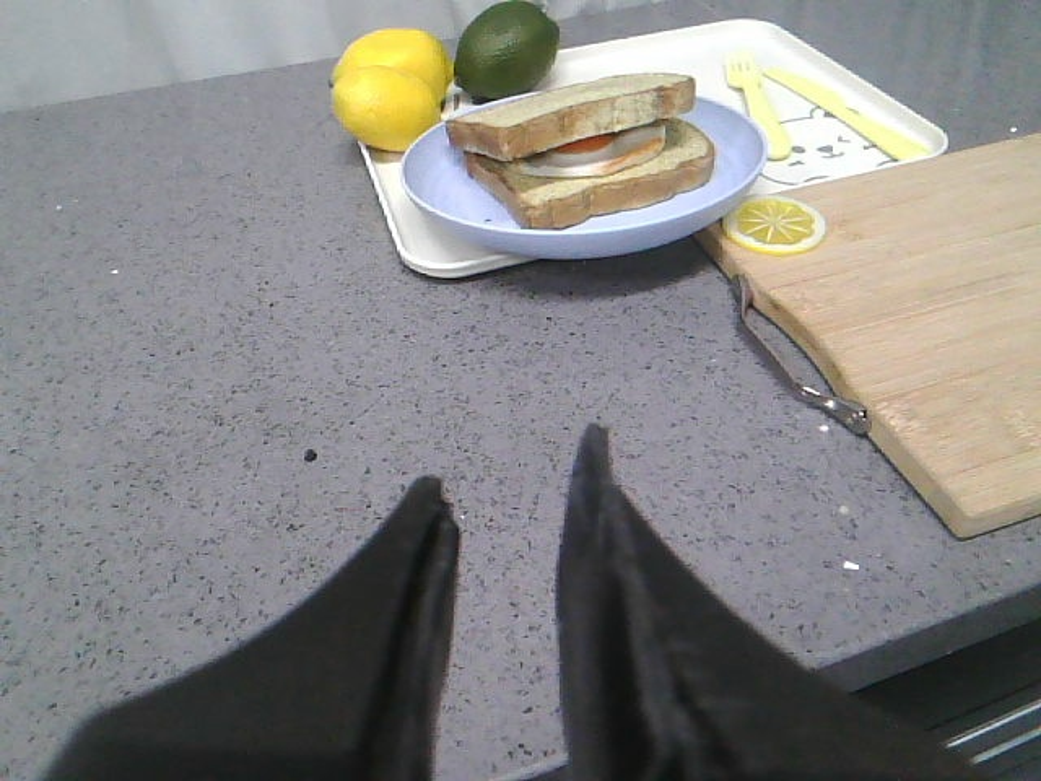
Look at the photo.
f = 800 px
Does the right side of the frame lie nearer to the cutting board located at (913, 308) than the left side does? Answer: yes
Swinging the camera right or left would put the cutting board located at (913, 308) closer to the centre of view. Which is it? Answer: right
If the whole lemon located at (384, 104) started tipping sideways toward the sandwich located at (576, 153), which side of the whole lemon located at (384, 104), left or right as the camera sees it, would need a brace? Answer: right
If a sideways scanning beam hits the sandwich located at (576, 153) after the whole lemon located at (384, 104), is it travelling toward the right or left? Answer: right
